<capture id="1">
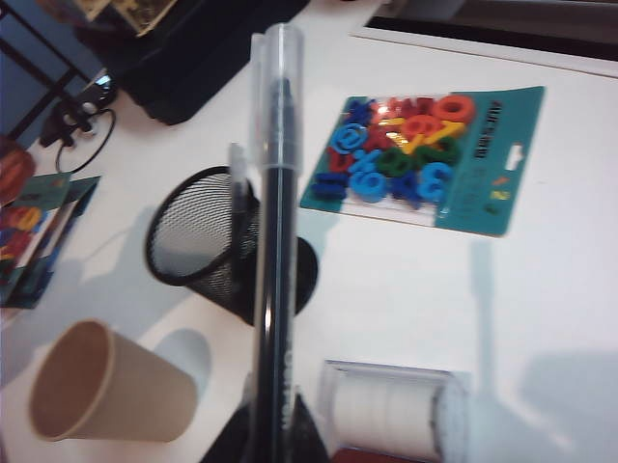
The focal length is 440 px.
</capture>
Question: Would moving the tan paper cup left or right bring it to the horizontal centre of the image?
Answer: right

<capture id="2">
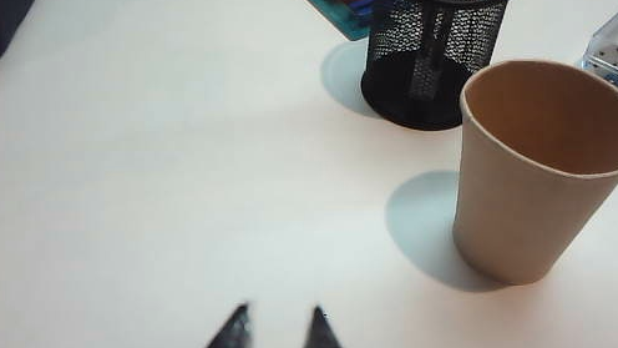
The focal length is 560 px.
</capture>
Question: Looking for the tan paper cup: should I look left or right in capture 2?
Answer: right

